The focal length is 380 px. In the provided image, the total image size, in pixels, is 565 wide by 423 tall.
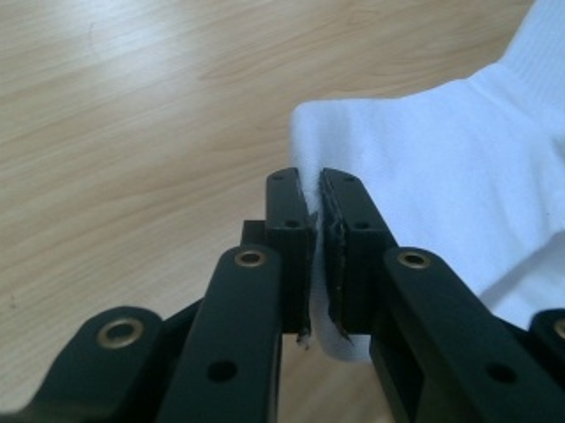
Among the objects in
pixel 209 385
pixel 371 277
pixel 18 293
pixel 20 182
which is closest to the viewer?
pixel 209 385

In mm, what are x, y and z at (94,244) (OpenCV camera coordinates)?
(-91, 16, 186)

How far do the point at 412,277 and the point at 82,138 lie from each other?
208mm

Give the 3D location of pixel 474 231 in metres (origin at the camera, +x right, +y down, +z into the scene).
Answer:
(0.073, 0.008, 0.146)

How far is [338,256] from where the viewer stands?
3.52 inches

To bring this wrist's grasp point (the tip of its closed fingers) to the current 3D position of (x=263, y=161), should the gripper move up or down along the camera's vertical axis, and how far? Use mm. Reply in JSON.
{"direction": "up", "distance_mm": 31}

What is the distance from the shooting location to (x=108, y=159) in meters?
0.211

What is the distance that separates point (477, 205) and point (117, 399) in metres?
0.145

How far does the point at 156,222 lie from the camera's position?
194 millimetres

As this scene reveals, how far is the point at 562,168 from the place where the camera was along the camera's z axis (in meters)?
0.170

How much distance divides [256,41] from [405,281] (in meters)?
0.244

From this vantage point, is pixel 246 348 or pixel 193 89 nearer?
pixel 246 348

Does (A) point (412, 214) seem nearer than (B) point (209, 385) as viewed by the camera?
No

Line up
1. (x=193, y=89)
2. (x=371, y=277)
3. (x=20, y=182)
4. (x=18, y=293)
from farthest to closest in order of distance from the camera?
(x=193, y=89) > (x=20, y=182) > (x=18, y=293) > (x=371, y=277)

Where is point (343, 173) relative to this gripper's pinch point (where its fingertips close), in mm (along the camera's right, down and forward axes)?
(8, -14, 5)

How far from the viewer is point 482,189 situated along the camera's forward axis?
156mm

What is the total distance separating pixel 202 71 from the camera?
0.825 ft

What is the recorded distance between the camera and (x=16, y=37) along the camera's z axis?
0.830 feet

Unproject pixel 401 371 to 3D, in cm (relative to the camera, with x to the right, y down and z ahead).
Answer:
(2.3, 3.0, 7.2)

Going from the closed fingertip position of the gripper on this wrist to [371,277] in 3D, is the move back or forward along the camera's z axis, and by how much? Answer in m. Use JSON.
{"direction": "back", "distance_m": 0.027}

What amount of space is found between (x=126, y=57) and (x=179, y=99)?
0.053 m

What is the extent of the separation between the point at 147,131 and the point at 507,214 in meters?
0.189

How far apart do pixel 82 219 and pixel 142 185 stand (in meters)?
0.034

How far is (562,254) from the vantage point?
0.648ft

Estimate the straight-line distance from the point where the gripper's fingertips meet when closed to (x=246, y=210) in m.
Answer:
0.095

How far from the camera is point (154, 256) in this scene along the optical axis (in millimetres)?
185

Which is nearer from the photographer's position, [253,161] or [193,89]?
[253,161]
